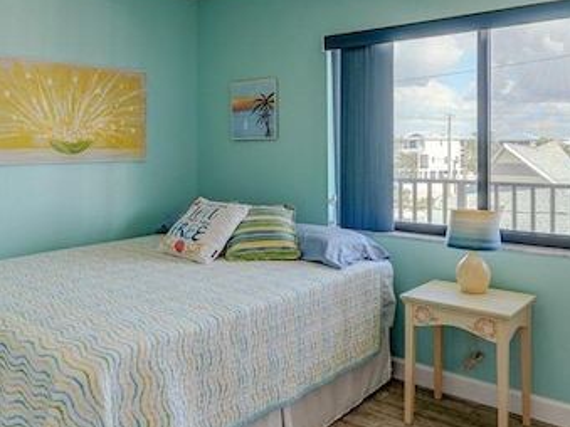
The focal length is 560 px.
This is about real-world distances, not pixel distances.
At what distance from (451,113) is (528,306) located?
43.1 inches

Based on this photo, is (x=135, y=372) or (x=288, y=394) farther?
(x=288, y=394)

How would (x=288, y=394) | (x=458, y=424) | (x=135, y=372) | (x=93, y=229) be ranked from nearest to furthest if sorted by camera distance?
(x=135, y=372), (x=288, y=394), (x=458, y=424), (x=93, y=229)

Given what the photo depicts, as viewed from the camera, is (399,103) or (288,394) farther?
(399,103)

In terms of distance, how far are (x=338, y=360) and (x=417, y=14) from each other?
193cm

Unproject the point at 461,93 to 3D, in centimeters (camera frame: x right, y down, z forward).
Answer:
(98, -69, 327)

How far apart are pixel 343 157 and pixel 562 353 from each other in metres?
1.51

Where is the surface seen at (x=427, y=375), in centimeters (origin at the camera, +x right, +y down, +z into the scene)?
(78, 89, 342)

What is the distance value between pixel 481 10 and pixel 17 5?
8.58 feet

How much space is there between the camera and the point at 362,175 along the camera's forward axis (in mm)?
3531

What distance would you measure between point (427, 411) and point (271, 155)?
1780 mm

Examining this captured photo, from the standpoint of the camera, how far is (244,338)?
2349 mm

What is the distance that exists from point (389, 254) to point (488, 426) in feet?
3.20

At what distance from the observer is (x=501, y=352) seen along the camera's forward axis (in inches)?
107

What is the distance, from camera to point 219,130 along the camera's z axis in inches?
164

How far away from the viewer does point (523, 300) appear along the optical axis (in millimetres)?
2938

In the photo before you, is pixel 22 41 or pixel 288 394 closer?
pixel 288 394

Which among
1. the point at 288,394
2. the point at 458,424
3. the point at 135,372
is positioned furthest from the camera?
the point at 458,424

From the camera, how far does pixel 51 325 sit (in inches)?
79.7

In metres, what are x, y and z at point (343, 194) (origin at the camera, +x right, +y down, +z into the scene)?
(0.36, -0.13, 3.62)

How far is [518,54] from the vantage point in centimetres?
307

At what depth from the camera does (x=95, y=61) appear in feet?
11.5

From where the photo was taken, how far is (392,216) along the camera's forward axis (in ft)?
11.5
